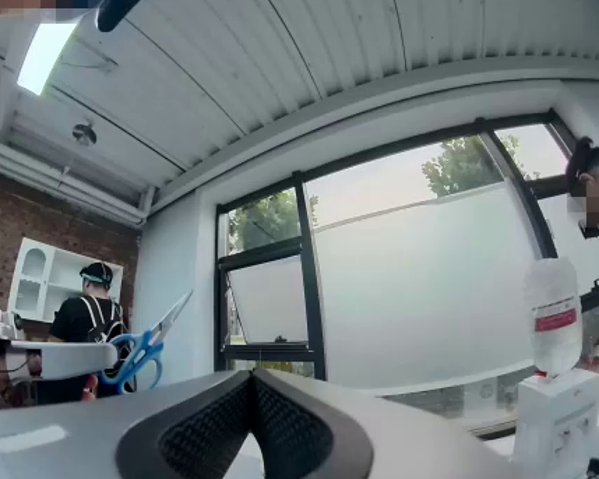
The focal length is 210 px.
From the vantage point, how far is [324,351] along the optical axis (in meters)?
1.279

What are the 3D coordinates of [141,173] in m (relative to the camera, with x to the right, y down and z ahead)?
(-1.619, -0.755, 1.809)

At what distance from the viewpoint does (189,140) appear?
64.90 inches

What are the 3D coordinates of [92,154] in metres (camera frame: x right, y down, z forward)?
(-1.919, -0.920, 1.384)

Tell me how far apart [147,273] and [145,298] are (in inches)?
11.23

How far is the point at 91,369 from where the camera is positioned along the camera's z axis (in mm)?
103

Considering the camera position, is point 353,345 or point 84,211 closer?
point 353,345

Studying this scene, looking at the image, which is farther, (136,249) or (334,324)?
(136,249)

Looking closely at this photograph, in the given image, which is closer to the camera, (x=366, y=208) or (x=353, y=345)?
(x=353, y=345)

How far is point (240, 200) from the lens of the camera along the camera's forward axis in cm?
207.5

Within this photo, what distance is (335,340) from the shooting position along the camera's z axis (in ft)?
4.466

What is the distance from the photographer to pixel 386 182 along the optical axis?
1.617m

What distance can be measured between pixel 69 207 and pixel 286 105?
2.339 m

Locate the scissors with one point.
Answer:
[141,351]

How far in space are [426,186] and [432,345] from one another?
1066 mm

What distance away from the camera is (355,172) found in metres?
1.746

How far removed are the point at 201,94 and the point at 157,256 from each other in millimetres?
1599

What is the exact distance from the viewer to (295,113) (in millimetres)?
1592
